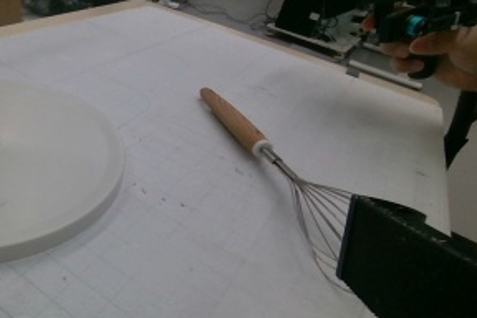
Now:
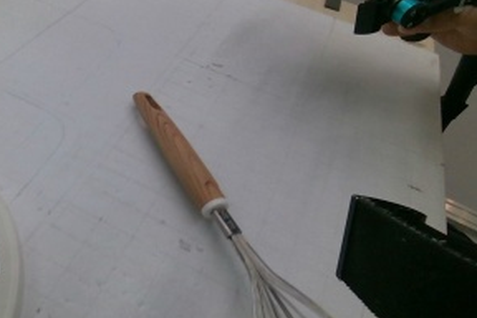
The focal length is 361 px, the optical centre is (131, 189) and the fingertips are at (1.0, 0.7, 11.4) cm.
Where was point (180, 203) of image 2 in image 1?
[235, 149]
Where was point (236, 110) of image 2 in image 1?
[276, 112]
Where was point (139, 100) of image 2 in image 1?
[205, 92]
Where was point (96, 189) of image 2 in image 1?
[174, 134]
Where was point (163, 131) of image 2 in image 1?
[223, 106]
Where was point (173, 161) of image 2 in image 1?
[230, 123]
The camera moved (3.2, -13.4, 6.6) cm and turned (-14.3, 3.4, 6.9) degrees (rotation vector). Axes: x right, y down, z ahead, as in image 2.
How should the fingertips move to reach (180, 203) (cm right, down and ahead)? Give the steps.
Same point in image 1: (235, 149)
Lens distortion: small
Without the rotation = (235, 149) rotated by (14.3, -3.4, -6.9) degrees = (207, 43)
Disparity in y = 43 − 203 = -160 px
Pixels from centre = 43 − 189 = -146 px
Depth = (focal length × move down − pixels from centre × move ahead) ÷ disparity = (361 × (-13.4) − (-146) × 6.6) ÷ (-160) = (-4837.4 − (-963.6)) ÷ (-160) = -3873.8 ÷ (-160) = 24.2 cm
Right of the camera = (x − centre x) × depth ÷ focal length = (180 − 131) × 24.2 ÷ 361 = 3.3 cm
Down from the camera = (y − centre y) × depth ÷ focal length = (203 − 189) × 24.2 ÷ 361 = 0.9 cm
Offset = (right, down, depth) − fingertips = (3.3, 0.9, 24.2) − (1.0, 0.7, 11.4) = (2.3, 0.2, 12.8) cm
If I closed now, would that point be between the fingertips? no
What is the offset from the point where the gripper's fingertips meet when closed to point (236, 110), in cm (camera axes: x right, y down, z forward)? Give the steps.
Same point in image 1: (276, 112)
Lens distortion: small
Without the rotation = (276, 112) rotated by (14.3, -3.4, -6.9) degrees = (248, -4)
Disparity in y = -4 − 110 = -114 px
Pixels from centre = -4 − 189 = -193 px
Depth = (focal length × move down − pixels from centre × move ahead) ÷ disparity = (361 × (-13.4) − (-193) × 6.6) ÷ (-114) = (-4837.4 − (-1273.8)) ÷ (-114) = -3563.6 ÷ (-114) = 31.3 cm
Right of the camera = (x − centre x) × depth ÷ focal length = (236 − 131) × 31.3 ÷ 361 = 9.1 cm
Down from the camera = (y − centre y) × depth ÷ focal length = (110 − 189) × 31.3 ÷ 361 = -6.8 cm
Offset = (right, down, depth) − fingertips = (9.1, -6.8, 31.3) − (1.0, 0.7, 11.4) = (8.1, -7.5, 19.9) cm
If I closed now, would that point be between the fingertips? no
